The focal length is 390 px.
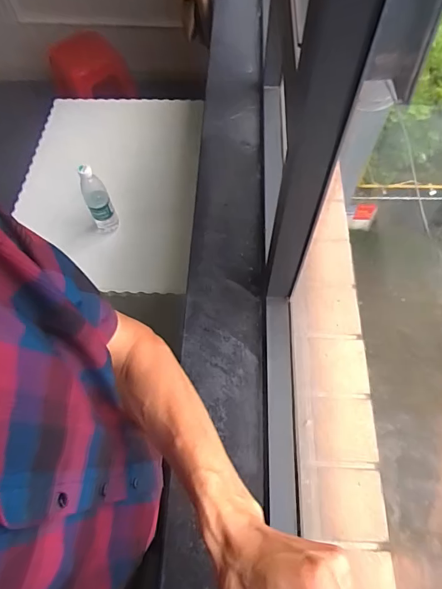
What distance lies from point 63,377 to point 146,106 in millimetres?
1364

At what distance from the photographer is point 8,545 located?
0.260 meters

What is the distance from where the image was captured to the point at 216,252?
30.31 inches

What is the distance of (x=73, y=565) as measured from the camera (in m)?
0.358

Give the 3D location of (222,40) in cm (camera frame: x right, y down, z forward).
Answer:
(0.5, -71.5, 111.3)

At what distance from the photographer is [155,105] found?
1446 mm

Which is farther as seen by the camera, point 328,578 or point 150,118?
point 150,118

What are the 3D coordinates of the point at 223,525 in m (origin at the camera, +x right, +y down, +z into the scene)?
(0.002, 0.176, 0.300)

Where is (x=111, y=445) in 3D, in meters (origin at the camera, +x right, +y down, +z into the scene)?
(-0.114, 0.157, 0.410)

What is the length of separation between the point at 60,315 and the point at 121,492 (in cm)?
22.5

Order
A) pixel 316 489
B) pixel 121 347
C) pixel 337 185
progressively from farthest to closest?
1. pixel 337 185
2. pixel 316 489
3. pixel 121 347

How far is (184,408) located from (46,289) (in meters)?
0.177

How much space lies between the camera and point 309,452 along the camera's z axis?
61.5cm

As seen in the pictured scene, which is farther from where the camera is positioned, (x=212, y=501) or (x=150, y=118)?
(x=150, y=118)

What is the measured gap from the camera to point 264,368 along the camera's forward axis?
0.655 m

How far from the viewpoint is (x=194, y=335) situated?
26.84 inches

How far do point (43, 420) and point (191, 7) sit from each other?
1610 millimetres

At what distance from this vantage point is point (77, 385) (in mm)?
339

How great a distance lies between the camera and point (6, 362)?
0.266m

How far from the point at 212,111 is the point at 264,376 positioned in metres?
0.678

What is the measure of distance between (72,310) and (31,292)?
3.6 centimetres

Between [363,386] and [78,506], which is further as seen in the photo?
[363,386]

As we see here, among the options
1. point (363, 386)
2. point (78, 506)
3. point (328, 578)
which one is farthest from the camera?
point (363, 386)
